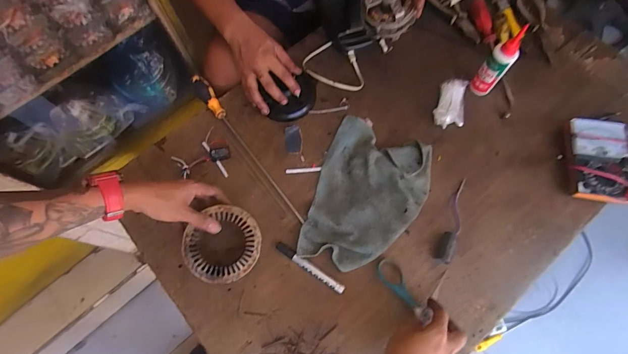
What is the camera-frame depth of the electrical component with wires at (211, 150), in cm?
64.6
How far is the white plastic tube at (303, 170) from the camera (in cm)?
64.0
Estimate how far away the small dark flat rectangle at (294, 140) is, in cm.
66.1
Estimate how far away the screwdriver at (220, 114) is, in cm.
64.7
